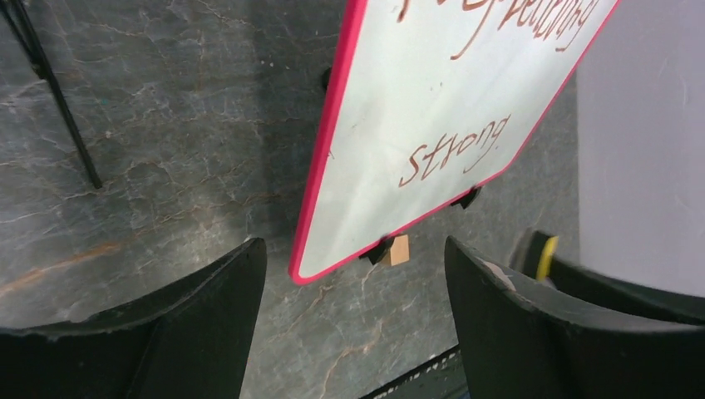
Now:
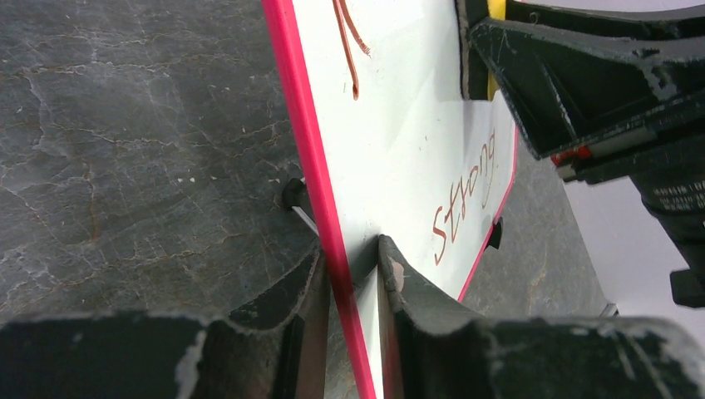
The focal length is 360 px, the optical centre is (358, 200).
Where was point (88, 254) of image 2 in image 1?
[194, 102]
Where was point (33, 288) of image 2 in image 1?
[159, 115]
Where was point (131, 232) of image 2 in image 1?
[224, 93]
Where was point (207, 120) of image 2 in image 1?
[290, 17]
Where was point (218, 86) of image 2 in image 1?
out of view
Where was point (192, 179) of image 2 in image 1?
[271, 64]
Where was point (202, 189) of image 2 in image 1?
[277, 74]
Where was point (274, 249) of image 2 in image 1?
hidden
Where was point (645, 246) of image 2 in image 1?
[632, 234]
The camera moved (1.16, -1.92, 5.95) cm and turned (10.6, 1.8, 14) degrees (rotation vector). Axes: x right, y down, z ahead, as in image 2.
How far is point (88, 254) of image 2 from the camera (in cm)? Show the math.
In image 1: (194, 102)
Lens distortion: small
Corrected for the turn = (194, 102) rotated by (-10.6, -1.8, -14) degrees = (173, 212)
Parallax in x = 173 - 88 = 85 px
Pixels from centre = 173 - 358 = -185 px
Depth = (focal length * move right - pixels from centre * move ahead) / parallax = (360 * 1.16 - (-185) * 5.95) / 85 = (417.6 - (-1100.75)) / 85 = 1518.35 / 85 = 17.9 cm
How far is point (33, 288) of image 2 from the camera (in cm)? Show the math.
In image 1: (159, 115)
Lens distortion: small
Corrected for the turn = (159, 115) rotated by (-10.6, -1.8, -14) degrees = (140, 233)
Parallax in x = 140 - 33 = 107 px
Pixels from centre = 140 - 358 = -218 px
Depth = (focal length * move right - pixels from centre * move ahead) / parallax = (360 * 1.16 - (-218) * 5.95) / 107 = (417.6 - (-1297.1)) / 107 = 1714.7 / 107 = 16.0 cm
